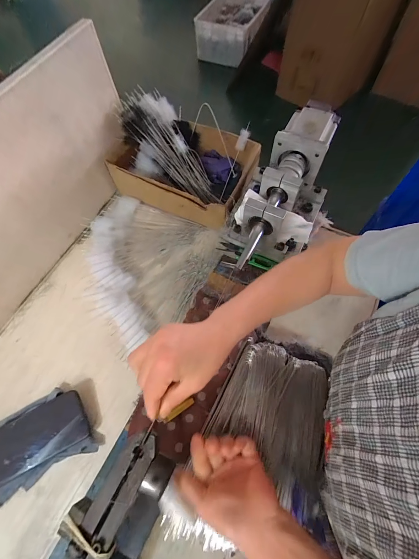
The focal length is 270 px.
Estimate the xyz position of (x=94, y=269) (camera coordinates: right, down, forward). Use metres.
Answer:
(-0.218, -0.020, 0.509)

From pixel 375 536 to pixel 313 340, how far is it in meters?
0.290

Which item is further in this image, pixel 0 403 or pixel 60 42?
pixel 0 403

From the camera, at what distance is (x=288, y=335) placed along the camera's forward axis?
0.484 meters

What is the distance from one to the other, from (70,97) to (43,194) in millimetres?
174

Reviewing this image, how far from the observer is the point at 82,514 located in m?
0.261

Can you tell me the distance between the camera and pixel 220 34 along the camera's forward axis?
6.949ft

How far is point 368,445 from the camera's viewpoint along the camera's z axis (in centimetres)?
24.5

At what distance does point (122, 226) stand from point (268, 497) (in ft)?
1.707

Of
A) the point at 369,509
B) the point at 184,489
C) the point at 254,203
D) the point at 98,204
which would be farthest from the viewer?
the point at 98,204

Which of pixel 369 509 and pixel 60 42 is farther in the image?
pixel 60 42

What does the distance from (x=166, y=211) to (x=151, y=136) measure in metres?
0.156

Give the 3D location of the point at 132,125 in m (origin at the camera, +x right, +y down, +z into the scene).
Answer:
(-0.156, -0.313, 0.545)

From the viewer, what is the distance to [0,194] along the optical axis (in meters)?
0.426

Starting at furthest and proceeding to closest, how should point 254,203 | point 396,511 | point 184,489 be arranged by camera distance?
point 254,203 → point 184,489 → point 396,511

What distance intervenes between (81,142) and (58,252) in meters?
0.224

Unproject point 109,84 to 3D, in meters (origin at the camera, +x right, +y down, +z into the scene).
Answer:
(-0.190, -0.370, 0.509)

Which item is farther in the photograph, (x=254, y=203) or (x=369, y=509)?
(x=254, y=203)

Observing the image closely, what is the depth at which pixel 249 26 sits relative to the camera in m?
2.028

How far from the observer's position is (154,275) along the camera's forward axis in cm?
54.0

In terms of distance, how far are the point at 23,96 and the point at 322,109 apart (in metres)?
0.478

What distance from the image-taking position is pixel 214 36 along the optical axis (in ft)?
6.899

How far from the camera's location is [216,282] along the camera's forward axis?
0.479 metres
